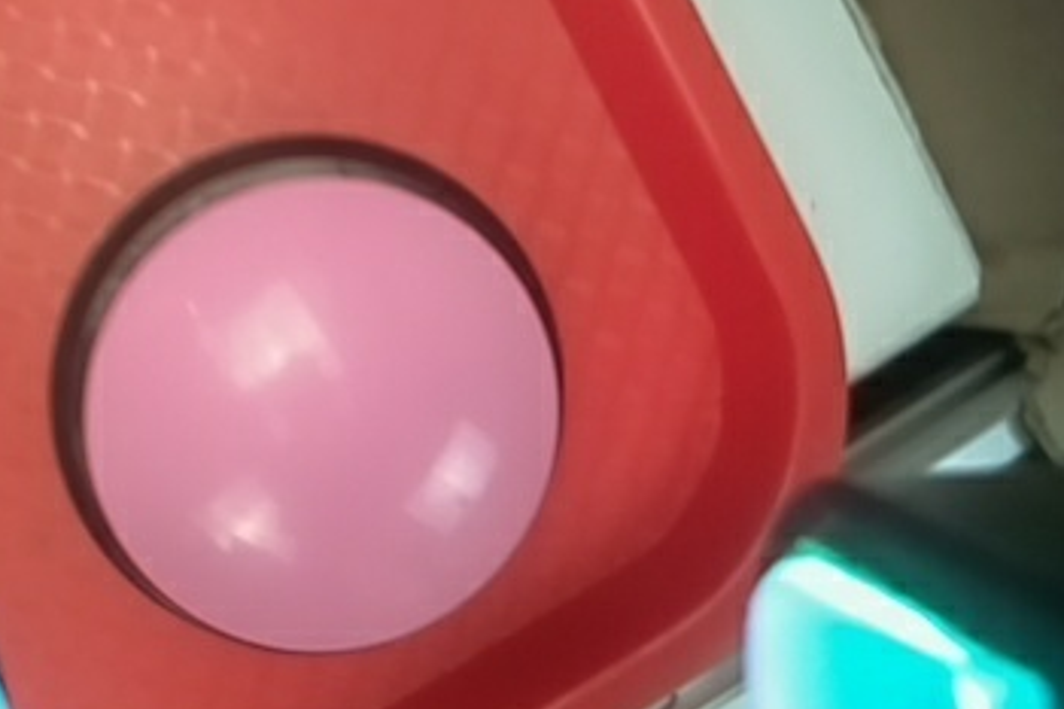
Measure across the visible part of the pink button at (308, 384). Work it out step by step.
Physical size: about 7.8 cm
Endpoints: (308, 141), (308, 652)
Size in the image = 652 - 141 = 511 px
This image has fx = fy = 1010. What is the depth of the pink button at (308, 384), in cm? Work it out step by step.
Distance from the camera = focal length * physical size / size in the image = 1010 * 7.8 / 511 = 15.4 cm
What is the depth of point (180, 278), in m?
0.14
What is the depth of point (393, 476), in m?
0.15
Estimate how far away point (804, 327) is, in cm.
17.8
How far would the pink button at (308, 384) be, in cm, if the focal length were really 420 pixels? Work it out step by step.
Distance from the camera = focal length * physical size / size in the image = 420 * 7.8 / 511 = 6.4 cm
